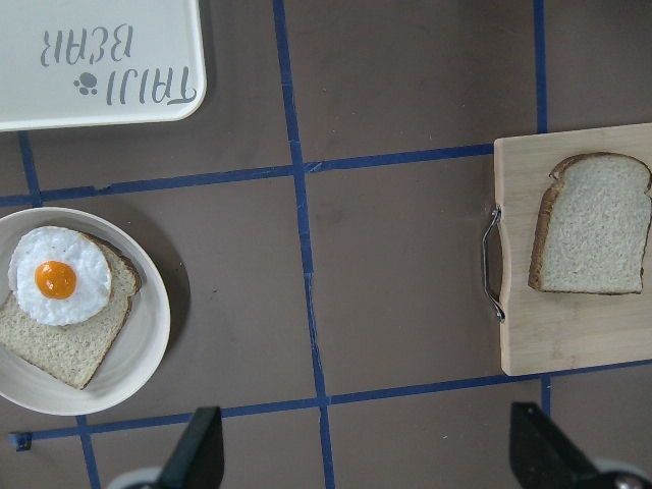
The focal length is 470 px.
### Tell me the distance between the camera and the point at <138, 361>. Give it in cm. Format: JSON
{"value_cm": 46.0}

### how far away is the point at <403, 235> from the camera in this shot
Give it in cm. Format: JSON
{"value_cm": 46.6}

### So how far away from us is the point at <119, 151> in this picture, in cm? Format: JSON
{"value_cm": 43.8}

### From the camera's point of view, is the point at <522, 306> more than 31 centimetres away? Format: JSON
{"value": true}

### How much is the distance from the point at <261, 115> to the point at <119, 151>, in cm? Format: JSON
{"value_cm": 13.5}

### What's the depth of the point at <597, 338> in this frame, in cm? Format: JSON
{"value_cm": 48.3}

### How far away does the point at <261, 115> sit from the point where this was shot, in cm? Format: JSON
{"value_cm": 44.0}

